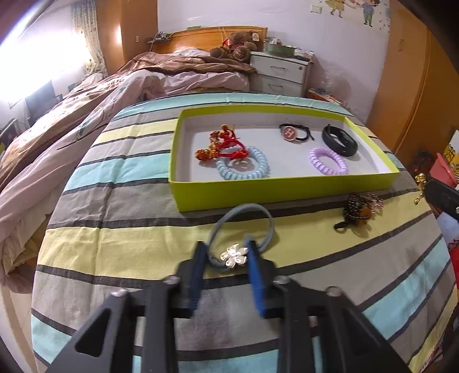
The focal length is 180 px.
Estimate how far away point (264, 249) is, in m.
0.13
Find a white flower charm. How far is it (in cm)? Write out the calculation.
Pixel: (235, 255)
Endpoints: (230, 246), (240, 265)
Apparent size = √((240 − 230)² + (265 − 246)²) = 21 px
Physical size ≈ 1.5 cm
Distance = focal length × physical size ÷ apparent size = 180 × 1.5 ÷ 21 = 12.9 cm
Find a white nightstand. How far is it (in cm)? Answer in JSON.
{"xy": [279, 75], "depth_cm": 92.7}
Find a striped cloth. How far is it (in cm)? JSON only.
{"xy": [117, 231], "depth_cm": 13.0}
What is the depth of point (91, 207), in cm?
14.2
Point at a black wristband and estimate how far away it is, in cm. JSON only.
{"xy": [349, 149], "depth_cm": 20.0}
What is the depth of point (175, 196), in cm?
13.1
